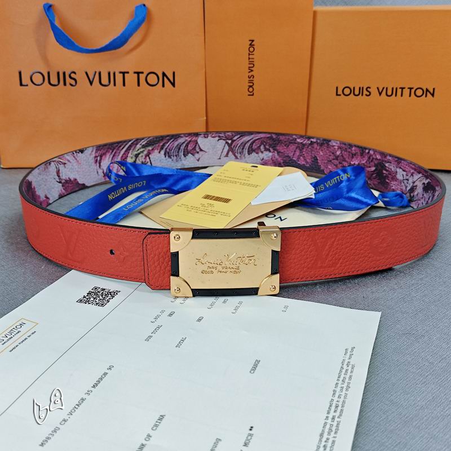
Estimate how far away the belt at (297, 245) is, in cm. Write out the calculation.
Endpoints: (21, 210), (446, 195)
Real size ~ 36.6 cm
Size in pixels = sqrt((446 - 21)**2 + (210 - 195)**2) = 425 px
Focal length ~ 570 px
Depth = focal length * real size / size in pixels = 570 * 36.6 / 425 = 49.1 cm
